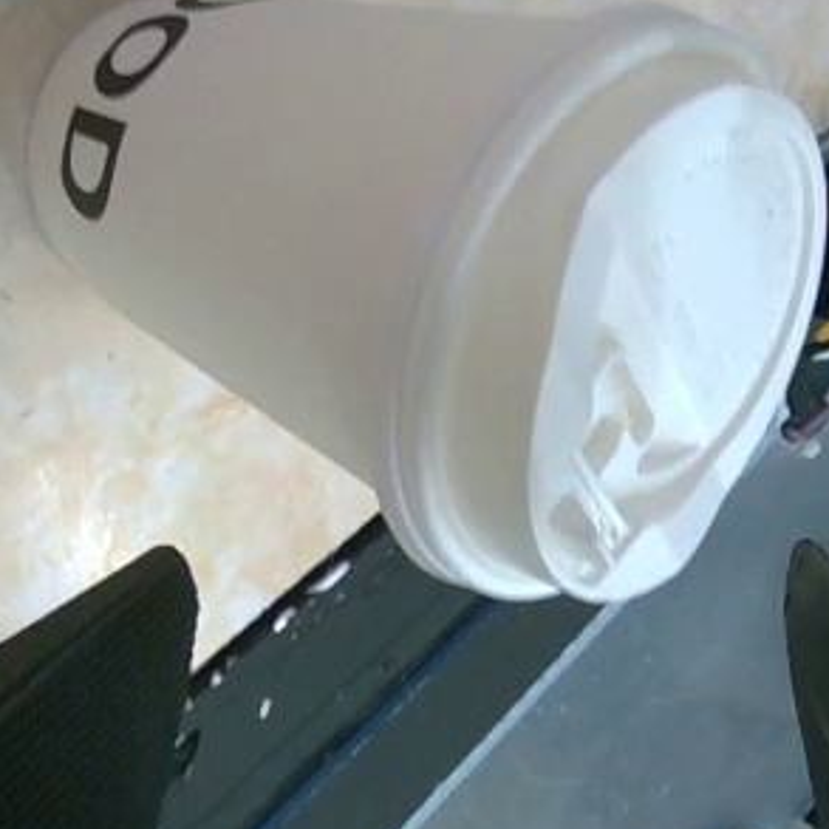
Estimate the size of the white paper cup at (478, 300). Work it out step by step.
True size: about 12.2 cm
Edges: (103, 294), (810, 307)
Apparent size = sqrt((810 - 103)^2 + (307 - 294)^2) = 707 px
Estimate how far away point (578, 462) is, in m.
0.166
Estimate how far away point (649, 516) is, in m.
0.186
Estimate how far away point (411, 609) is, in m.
0.374
